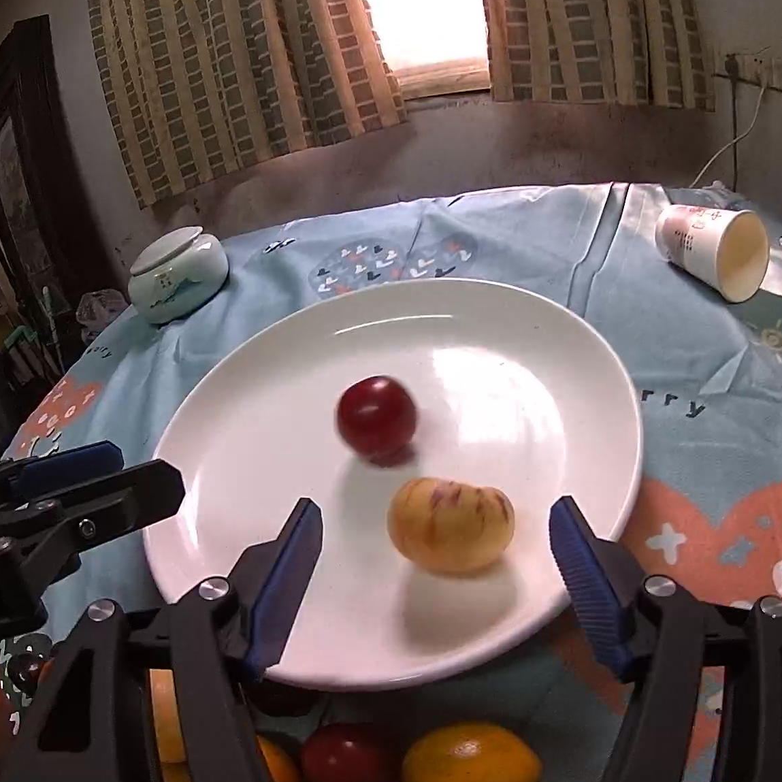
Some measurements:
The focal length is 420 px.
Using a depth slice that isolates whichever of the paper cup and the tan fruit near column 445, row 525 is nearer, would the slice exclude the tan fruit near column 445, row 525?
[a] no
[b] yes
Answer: a
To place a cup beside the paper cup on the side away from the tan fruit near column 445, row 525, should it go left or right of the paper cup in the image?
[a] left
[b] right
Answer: b
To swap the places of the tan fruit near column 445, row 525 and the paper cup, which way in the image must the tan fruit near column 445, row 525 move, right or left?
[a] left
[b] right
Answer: b
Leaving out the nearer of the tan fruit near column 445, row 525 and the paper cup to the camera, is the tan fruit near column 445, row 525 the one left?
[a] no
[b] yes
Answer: a
